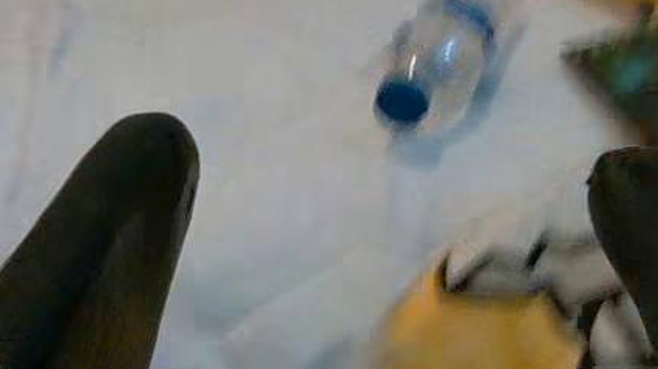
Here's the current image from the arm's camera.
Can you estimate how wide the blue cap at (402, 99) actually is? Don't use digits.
three centimetres
